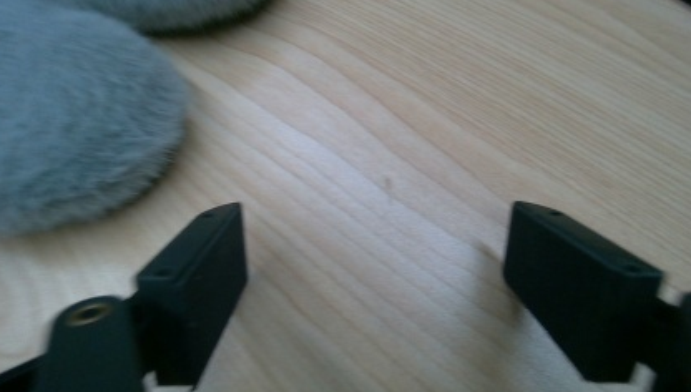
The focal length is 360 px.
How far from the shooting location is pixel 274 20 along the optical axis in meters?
0.160

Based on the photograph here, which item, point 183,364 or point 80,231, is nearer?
point 183,364

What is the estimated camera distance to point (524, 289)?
0.276ft

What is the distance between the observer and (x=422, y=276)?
10.5cm

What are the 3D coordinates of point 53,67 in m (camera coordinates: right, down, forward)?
(-0.086, -0.038, 0.105)

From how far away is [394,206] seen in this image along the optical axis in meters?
0.116

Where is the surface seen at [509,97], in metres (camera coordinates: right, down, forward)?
(0.062, -0.038, 0.138)

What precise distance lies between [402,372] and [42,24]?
5.86 inches

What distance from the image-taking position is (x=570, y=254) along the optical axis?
6.8 cm

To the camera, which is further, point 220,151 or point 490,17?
point 490,17

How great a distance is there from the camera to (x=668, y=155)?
125 mm

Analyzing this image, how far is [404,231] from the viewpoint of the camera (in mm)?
111

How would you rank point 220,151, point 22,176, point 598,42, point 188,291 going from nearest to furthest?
point 188,291, point 22,176, point 220,151, point 598,42

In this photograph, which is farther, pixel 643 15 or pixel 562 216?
pixel 643 15

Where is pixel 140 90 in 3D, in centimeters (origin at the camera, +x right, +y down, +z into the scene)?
(-6.4, -3.3, 11.1)

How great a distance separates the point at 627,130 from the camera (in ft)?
0.426

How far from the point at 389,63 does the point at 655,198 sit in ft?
0.339

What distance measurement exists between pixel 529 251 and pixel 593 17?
140 millimetres

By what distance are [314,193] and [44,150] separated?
3.01 inches

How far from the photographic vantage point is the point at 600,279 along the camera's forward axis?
6.2 centimetres

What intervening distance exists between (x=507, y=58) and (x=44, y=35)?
0.164m

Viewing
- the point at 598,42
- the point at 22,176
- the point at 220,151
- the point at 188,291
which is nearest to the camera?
the point at 188,291

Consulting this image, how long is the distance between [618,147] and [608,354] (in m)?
0.093
